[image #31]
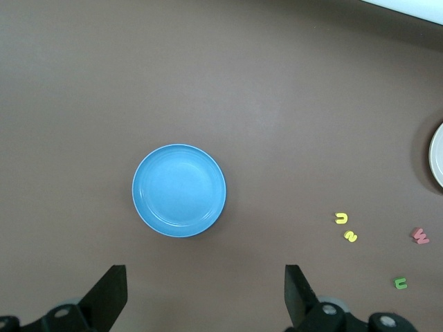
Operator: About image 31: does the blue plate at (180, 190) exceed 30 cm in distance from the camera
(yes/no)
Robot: yes
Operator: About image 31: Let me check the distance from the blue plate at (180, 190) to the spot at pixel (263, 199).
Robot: about 18.1 cm
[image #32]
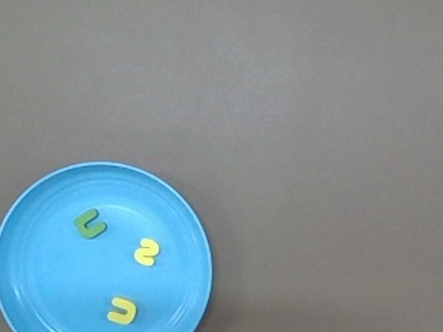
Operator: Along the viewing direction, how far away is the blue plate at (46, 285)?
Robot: about 52.1 cm
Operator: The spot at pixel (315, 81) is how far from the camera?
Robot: about 53.1 cm
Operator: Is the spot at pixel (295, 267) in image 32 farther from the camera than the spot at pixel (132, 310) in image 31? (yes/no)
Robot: no
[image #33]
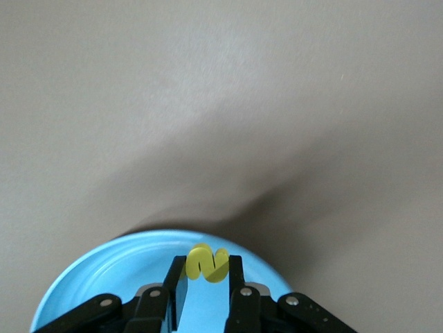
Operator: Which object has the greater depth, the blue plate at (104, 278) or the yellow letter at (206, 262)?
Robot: the blue plate
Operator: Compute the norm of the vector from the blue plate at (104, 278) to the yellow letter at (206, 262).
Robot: about 9.5 cm
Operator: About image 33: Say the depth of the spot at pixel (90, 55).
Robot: about 17.6 cm
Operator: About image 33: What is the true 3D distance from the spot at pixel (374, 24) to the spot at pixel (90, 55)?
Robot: about 18.9 cm
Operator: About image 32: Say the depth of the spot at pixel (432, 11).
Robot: about 53.3 cm
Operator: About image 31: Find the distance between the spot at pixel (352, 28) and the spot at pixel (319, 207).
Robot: about 38.3 cm
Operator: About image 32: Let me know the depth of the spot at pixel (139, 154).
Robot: about 53.0 cm
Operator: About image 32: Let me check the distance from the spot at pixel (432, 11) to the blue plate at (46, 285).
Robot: about 44.2 cm
